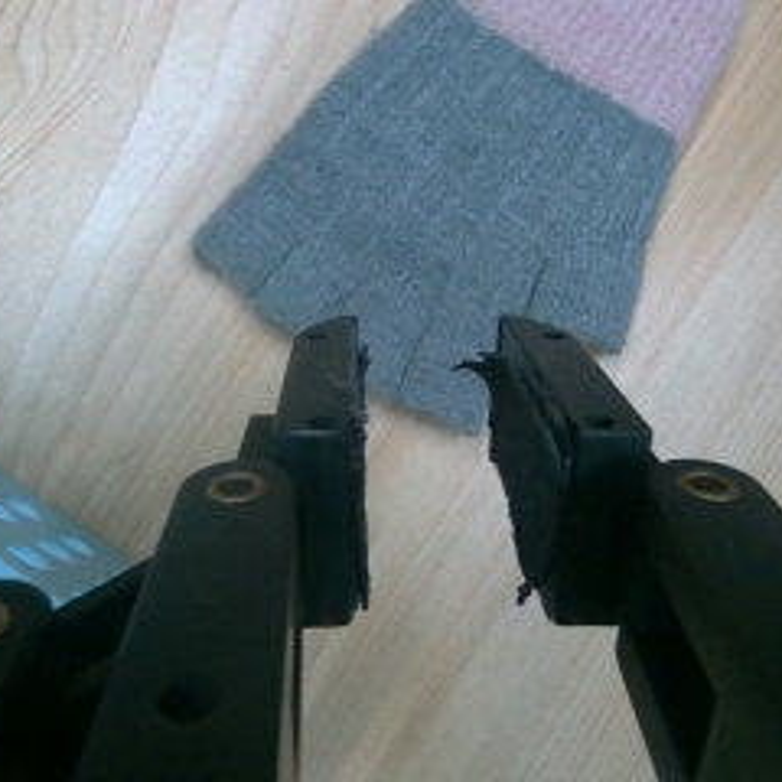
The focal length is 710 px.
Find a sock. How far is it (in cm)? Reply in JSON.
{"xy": [444, 206], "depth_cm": 19.8}
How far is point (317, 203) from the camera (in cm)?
19.5
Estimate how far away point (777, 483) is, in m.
0.204
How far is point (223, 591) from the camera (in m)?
0.062
